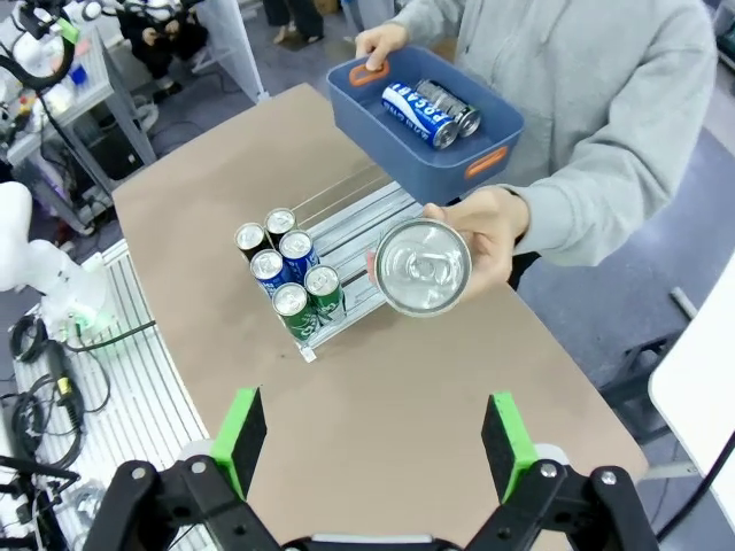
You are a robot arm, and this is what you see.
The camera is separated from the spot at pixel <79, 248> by 74.1in.
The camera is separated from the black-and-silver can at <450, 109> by 23.5in.
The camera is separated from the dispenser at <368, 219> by 31.7in.
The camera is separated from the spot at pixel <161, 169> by 36.2in.
